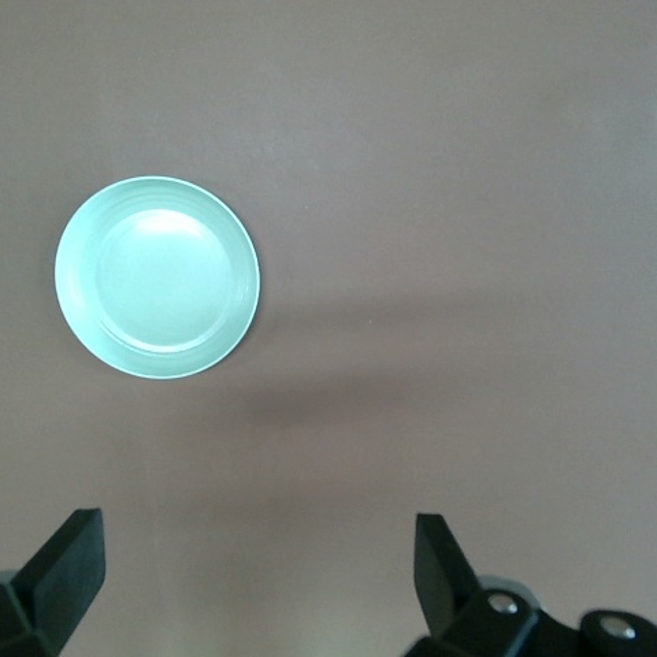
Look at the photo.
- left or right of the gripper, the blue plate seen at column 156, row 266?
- I'm going with left.
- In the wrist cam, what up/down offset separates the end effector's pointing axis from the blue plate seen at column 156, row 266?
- Around 8.1 cm up, I think.
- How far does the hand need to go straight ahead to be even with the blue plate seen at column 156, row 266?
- 38.4 cm in the pointing direction.
